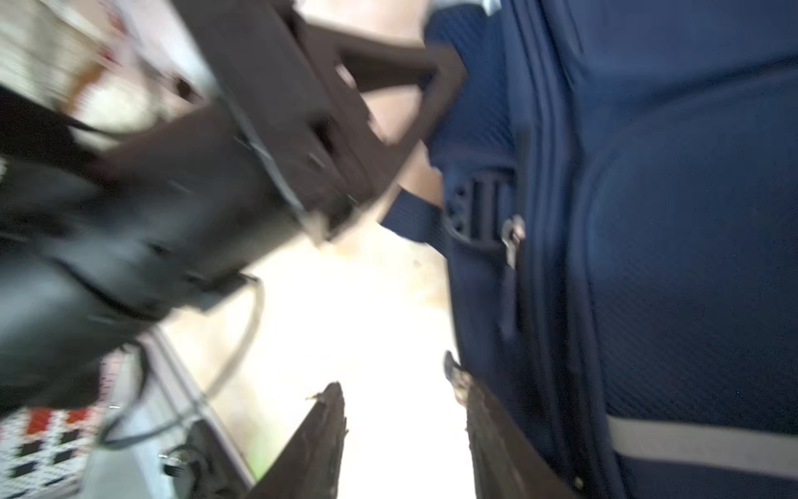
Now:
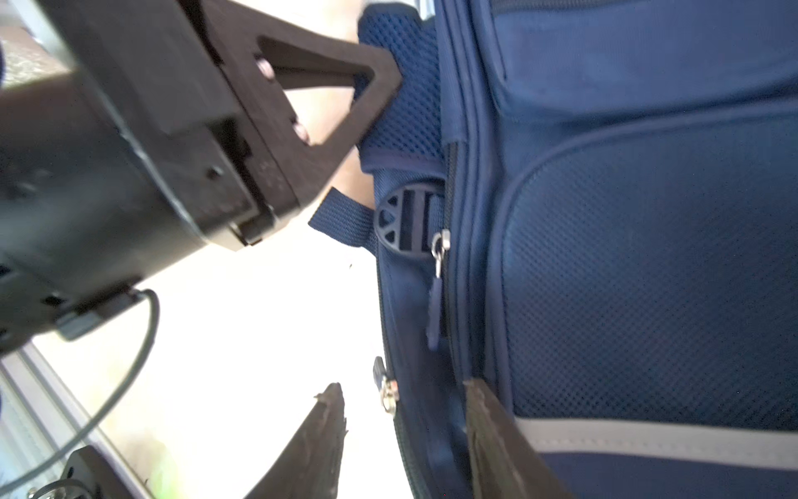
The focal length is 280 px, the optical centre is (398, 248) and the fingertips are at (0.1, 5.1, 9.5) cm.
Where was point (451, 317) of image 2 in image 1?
[528, 308]
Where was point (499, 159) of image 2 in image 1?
[576, 138]
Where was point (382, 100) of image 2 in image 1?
[448, 94]
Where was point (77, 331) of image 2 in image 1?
[205, 305]
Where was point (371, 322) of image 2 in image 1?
[439, 317]
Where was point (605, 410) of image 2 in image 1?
[717, 420]
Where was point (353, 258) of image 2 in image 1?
[420, 256]
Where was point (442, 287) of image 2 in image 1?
[516, 277]
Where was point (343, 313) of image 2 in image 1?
[413, 307]
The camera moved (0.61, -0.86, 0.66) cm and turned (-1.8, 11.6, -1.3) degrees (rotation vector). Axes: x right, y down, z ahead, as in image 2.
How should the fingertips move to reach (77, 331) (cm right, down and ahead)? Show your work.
Match in image 1: (205, 305)
Lens distortion: small
Corrected for the turn = (205, 305) rotated by (1.8, -11.6, 1.3) degrees = (106, 300)
Parallax in y = 300 - 331 = -31 px
Pixels from centre = 300 - 248 = 52 px
Depth = (focal length × move down - pixels from centre × move ahead) / parallax = (280 × (-0.86) - 52 × 0.66) / (-31) = (-240.8 - 34.32) / (-31) = -275.12 / (-31) = 8.9 cm
Right of the camera = (x - centre x) × depth / focal length = (77 - 398) × 8.9 / 280 = -10.2 cm
Down from the camera = (y - centre y) × depth / focal length = (331 - 248) × 8.9 / 280 = 2.6 cm
Offset = (right, down, depth) - fingertips = (-10.2, 2.6, 8.9) - (0.1, 5.1, 9.5) = (-10.3, -2.5, -0.6) cm
Between the fingers? no
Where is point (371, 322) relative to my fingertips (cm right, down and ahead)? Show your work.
Match in image 1: (439, 317)
Lens distortion: small
Corrected for the turn = (439, 317) rotated by (1.8, -11.6, 1.3) degrees = (380, 307)
Parallax in y = 307 - 322 = -15 px
Pixels from centre = 307 - 248 = 59 px
Depth = (focal length × move down - pixels from centre × move ahead) / parallax = (280 × (-0.86) - 59 × 0.66) / (-15) = (-240.8 - 38.94) / (-15) = -279.74 / (-15) = 18.6 cm
Right of the camera ≈ -1.8 cm
Down from the camera ≈ 4.6 cm
Offset = (right, down, depth) - fingertips = (-1.8, 4.6, 18.6) - (0.1, 5.1, 9.5) = (-1.9, -0.5, 9.1) cm
Between the fingers? no
